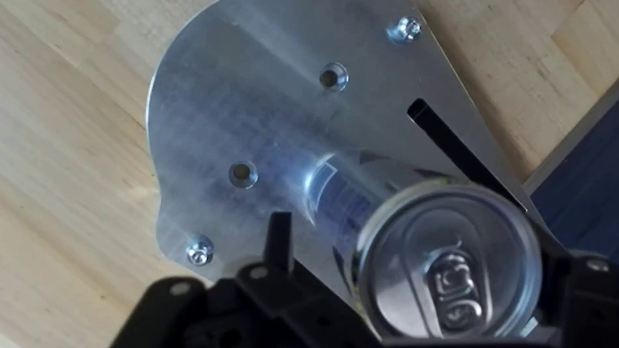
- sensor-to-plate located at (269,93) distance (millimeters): 253
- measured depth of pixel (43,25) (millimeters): 246
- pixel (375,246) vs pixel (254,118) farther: pixel (254,118)
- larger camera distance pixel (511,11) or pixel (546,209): pixel (546,209)
